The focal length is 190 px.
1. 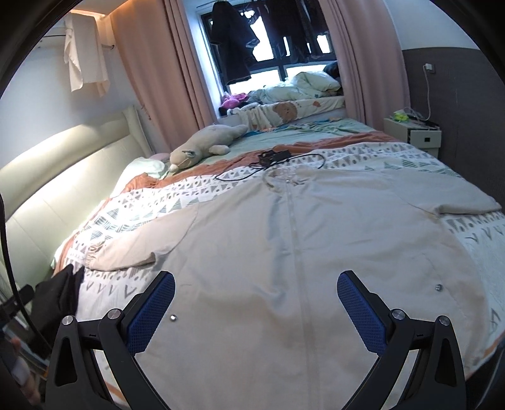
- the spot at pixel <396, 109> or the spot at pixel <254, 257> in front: the spot at pixel <254, 257>
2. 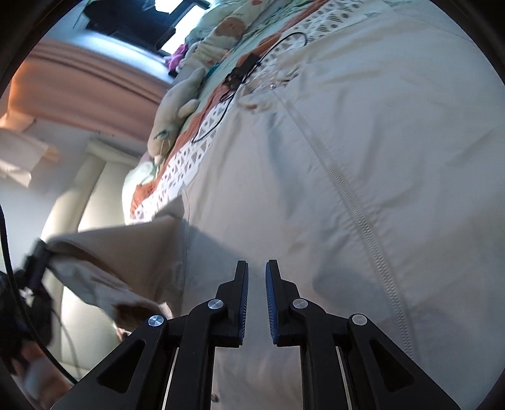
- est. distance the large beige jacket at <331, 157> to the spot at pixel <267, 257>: 13 centimetres
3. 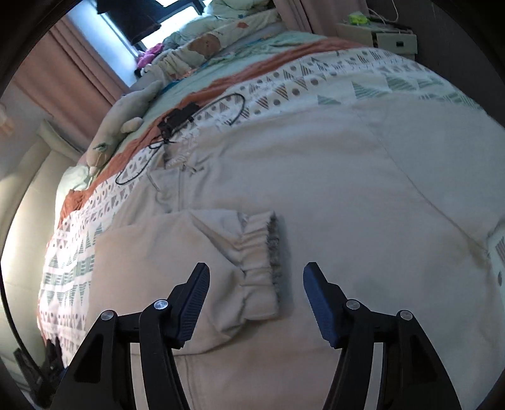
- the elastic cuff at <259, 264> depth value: 18 centimetres
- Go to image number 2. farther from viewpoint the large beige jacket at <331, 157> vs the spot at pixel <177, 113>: the spot at pixel <177, 113>
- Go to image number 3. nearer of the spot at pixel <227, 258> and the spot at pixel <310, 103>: the spot at pixel <227, 258>
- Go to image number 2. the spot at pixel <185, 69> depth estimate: 105 centimetres
